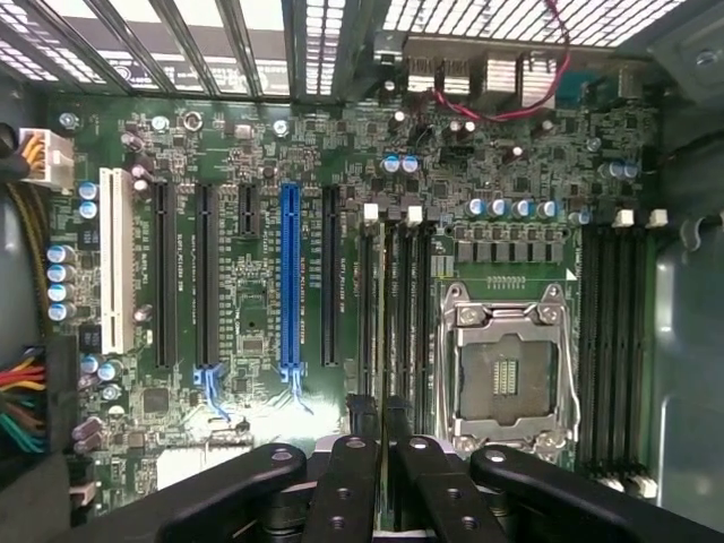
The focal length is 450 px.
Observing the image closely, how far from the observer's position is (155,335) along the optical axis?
214mm

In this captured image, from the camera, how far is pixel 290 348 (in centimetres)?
22.0

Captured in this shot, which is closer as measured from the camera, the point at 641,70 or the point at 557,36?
the point at 557,36

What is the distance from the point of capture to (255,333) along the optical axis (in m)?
0.227

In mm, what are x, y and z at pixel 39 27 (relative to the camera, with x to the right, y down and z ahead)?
(-112, -86, 153)

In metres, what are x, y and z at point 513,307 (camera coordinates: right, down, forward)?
(0.082, 0.016, 0.240)

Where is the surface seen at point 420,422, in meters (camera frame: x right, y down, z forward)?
(0.031, 0.078, 0.237)

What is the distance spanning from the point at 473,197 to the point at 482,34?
78 mm

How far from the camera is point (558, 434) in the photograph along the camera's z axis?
0.247 m

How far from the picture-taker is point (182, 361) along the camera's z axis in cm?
22.3

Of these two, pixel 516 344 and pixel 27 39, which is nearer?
pixel 27 39

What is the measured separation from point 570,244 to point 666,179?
6.5 cm

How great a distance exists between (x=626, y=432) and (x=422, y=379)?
125mm

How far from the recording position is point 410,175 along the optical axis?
23.3 cm

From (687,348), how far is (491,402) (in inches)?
4.31

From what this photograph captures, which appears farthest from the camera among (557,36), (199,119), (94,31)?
(199,119)

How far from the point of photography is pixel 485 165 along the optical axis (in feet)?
0.783

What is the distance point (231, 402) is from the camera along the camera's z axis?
0.227m

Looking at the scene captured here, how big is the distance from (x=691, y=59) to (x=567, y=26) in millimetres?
53

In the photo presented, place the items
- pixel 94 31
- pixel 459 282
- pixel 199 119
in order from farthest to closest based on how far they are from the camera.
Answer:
1. pixel 459 282
2. pixel 199 119
3. pixel 94 31

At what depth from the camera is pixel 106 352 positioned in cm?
20.4

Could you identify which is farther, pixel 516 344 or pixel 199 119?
pixel 516 344

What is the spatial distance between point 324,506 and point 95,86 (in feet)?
0.704
